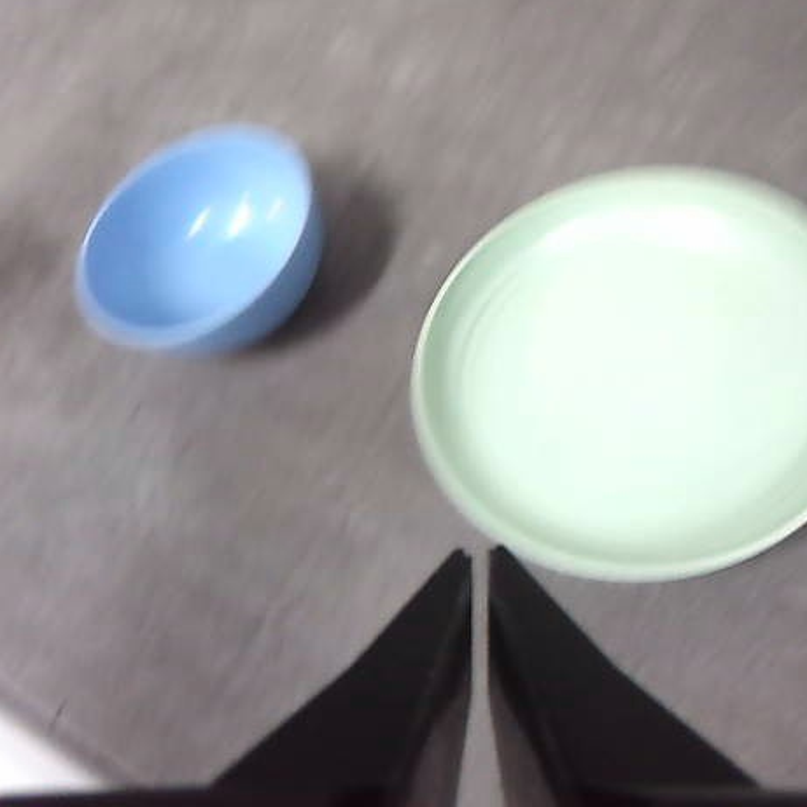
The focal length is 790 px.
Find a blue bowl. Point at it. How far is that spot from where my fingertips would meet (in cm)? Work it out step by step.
Where the fingertips would meet: at (482, 573), depth ≈ 12.3 cm
Blue bowl: at (203, 245), depth ≈ 46.3 cm
Ahead = object depth - fingertip depth = 46.3 - 12.3 = 34.0 cm
Right of the fingertips ≈ -16.0 cm
Down from the fingertips ≈ -11.1 cm
Total distance = √(ahead² + right² + down²) = √(34.0² + (-16.0)² + (-11.1)²) = 39.2 cm
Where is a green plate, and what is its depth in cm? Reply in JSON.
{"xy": [650, 373], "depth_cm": 36.1}
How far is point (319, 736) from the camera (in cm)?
7.3
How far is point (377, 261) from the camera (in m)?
0.438
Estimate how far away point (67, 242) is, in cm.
51.3
